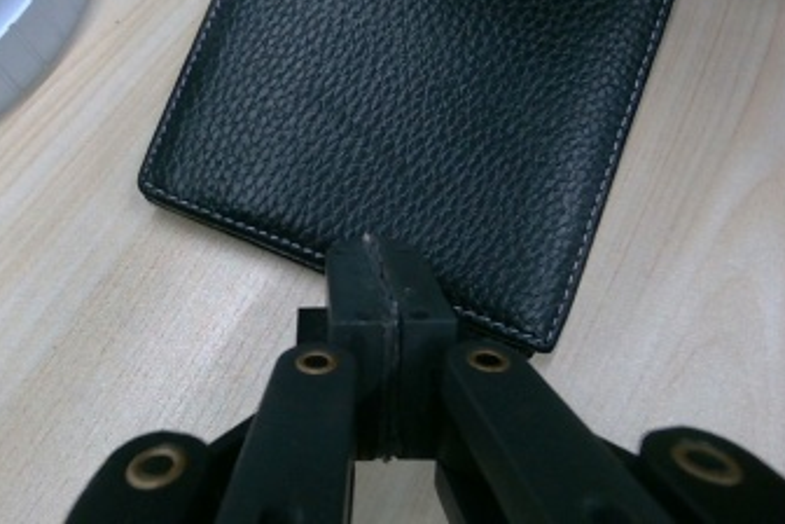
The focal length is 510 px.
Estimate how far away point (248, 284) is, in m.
0.12
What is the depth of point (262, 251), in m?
0.12
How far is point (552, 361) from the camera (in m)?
0.11
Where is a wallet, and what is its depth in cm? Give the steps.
Pixel: (403, 101)
Opposite edges: (206, 17), (619, 161)
Apparent size = sqrt((619 - 206)^2 + (161 - 17)^2) = 437 px
True size: about 10.3 cm
Distance = focal length * true size / apparent size = 510 * 10.3 / 437 = 12.0 cm
